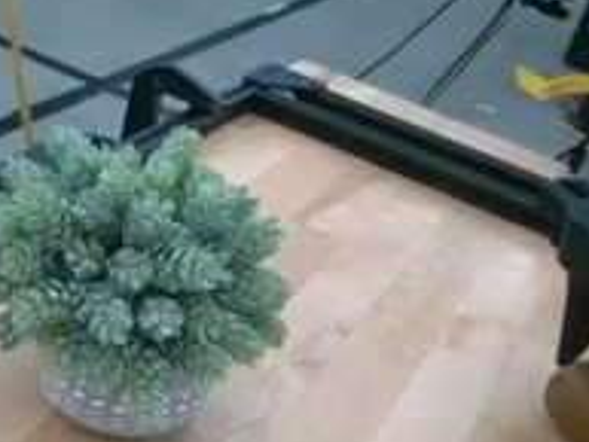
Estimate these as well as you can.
- Point column 361, row 13: more than 330 cm from the lens or not? Yes or no?
= yes
- How far from the camera would you say point column 321, row 10 is in cm? Roughly is fine. Number only.
= 415
- At what distance from the camera does point column 288, row 187 appear in cm? Roughly is fine. Number only.
= 80
- Which sits in front relative to the camera, point column 141, row 373 or point column 175, row 44?
= point column 141, row 373
- Give me the range from the camera to point column 263, row 312. Give it in cm. Roughly is fine. Number only.
= 46
